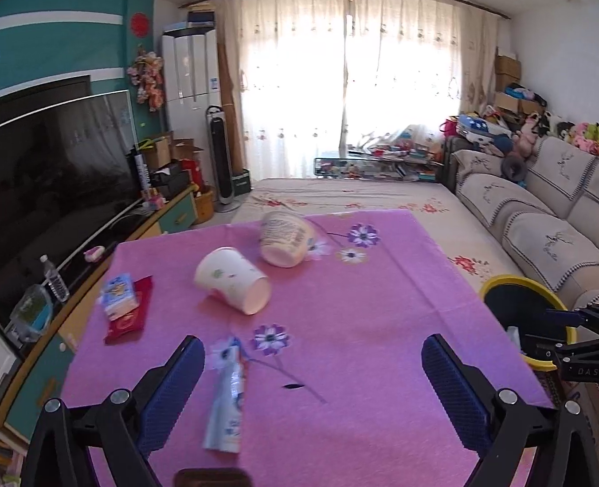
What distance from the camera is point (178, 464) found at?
172mm

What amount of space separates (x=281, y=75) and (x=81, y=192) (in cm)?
213.9

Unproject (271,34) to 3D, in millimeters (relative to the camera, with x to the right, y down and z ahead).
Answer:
(-310, -2139, 2179)

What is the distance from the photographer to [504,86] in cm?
193.3

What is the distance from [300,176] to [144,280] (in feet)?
8.63

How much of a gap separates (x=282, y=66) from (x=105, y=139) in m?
1.84

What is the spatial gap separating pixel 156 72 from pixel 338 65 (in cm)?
172.2

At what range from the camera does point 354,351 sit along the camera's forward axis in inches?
11.25

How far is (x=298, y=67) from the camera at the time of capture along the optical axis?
7.748 ft

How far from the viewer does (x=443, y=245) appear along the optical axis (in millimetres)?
1435

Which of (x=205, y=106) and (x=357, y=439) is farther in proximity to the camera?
(x=205, y=106)

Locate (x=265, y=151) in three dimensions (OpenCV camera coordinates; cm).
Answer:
(-36.4, -98.9, 280.8)

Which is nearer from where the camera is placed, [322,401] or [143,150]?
[322,401]

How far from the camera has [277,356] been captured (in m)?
0.29

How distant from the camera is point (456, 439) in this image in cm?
17.6

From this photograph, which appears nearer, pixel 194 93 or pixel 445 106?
pixel 194 93

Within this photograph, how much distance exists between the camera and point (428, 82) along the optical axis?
2.25m

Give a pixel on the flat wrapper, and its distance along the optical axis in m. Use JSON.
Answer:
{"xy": [227, 410], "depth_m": 0.207}
